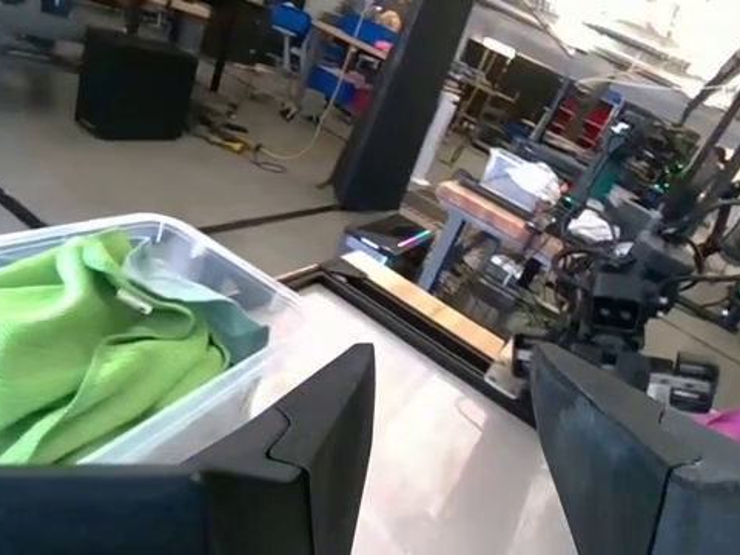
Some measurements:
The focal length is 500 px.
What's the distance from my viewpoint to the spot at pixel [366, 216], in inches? roughly 143.8 in
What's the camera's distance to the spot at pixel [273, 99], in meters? roughly 5.333 m
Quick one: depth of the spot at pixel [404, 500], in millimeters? roughly 467 mm
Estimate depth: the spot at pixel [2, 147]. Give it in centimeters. roughly 261.6 cm
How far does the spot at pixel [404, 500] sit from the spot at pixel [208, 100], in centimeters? roughly 452.0 cm
